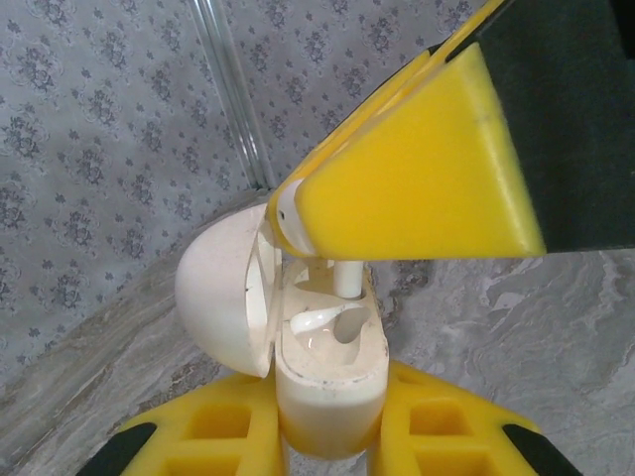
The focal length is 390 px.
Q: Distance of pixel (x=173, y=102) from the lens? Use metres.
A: 0.654
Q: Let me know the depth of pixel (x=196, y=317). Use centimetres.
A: 6.5
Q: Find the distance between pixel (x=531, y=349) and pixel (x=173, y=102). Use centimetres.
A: 62.9
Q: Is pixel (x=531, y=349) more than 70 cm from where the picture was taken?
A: no
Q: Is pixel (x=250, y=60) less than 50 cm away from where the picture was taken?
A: no
